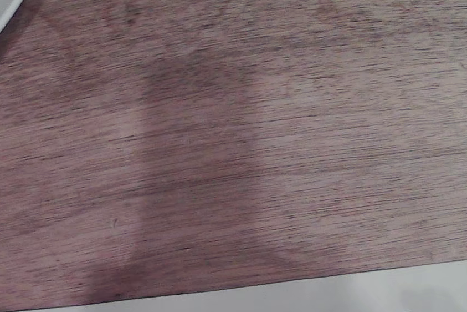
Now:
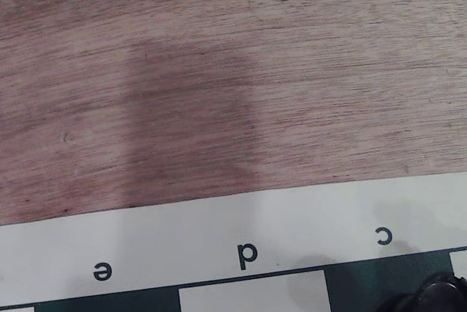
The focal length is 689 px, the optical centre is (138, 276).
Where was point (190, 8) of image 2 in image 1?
[233, 93]
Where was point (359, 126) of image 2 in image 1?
[389, 216]
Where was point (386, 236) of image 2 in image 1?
out of view
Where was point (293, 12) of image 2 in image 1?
[330, 99]
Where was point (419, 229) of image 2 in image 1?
out of view
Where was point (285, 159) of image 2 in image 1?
[321, 248]
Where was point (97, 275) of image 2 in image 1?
out of view
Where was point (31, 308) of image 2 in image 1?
out of view
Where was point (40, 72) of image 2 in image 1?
[89, 155]
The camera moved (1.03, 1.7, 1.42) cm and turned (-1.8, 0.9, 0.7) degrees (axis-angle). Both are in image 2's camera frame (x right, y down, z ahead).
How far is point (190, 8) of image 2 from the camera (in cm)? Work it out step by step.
Match in image 1: (233, 93)
Lens distortion: too large to triangulate
Depth: about 19.7 cm
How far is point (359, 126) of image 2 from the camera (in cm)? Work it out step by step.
Match in image 1: (389, 216)
Lens distortion: too large to triangulate
Depth: about 18.0 cm
